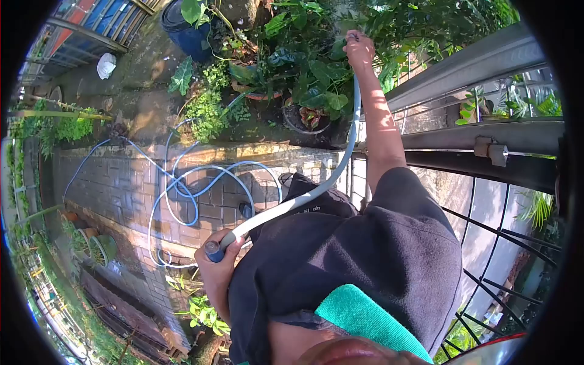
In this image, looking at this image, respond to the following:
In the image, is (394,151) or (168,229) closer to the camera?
(394,151)

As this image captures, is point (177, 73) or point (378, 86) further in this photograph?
point (177, 73)

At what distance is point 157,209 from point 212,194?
22.80 inches

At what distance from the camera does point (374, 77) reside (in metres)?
0.314

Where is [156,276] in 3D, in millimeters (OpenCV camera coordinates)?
(-1365, 1039, 1430)

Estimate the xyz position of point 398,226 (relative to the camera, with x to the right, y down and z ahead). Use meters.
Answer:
(0.113, 0.048, 0.158)

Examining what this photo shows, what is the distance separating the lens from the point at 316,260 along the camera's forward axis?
0.642 ft

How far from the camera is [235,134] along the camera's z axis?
1337 mm

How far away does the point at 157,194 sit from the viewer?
1.301 metres

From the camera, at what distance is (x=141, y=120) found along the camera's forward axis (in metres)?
1.217

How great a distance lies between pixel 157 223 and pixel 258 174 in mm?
1041

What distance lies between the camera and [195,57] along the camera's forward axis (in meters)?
0.917

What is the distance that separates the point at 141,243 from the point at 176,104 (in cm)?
138.2

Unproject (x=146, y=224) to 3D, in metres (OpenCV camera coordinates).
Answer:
(-1.287, 0.422, 1.339)

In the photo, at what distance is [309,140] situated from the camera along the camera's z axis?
1320 millimetres

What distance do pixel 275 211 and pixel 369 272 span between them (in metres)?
0.186

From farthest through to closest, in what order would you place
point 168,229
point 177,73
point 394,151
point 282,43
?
point 168,229
point 177,73
point 282,43
point 394,151

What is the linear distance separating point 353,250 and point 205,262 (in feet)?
0.753

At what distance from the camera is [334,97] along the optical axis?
0.637 m

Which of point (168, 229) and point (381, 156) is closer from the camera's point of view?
point (381, 156)

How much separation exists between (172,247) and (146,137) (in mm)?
1013

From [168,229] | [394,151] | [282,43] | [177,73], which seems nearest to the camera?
[394,151]

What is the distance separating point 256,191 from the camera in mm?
1289
